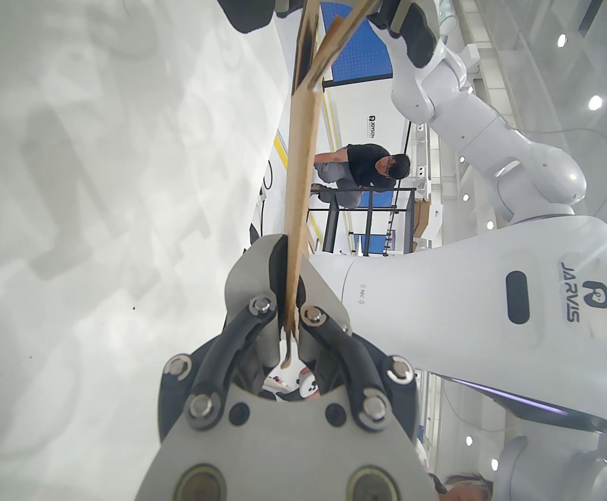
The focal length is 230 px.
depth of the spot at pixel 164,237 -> 0.239 m
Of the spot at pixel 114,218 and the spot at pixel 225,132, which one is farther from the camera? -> the spot at pixel 225,132
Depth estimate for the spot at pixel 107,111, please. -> 0.172 m
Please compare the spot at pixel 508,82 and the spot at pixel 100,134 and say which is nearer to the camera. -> the spot at pixel 100,134
